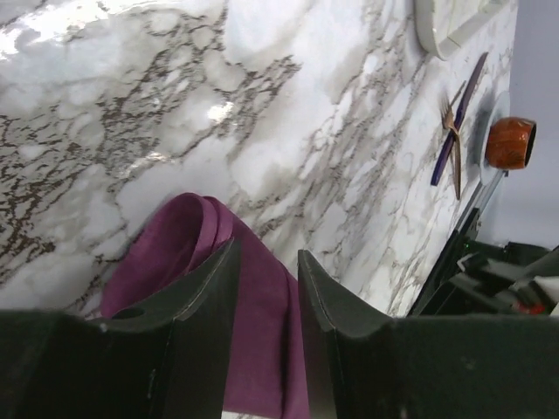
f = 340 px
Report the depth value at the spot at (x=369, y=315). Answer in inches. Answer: 3.0 in
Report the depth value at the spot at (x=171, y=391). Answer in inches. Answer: 2.4 in
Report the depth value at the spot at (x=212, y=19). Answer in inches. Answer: 5.8 in
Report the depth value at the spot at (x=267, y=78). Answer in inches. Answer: 7.1 in
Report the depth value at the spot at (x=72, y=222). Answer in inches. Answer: 4.9 in
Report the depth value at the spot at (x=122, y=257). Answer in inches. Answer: 5.6 in
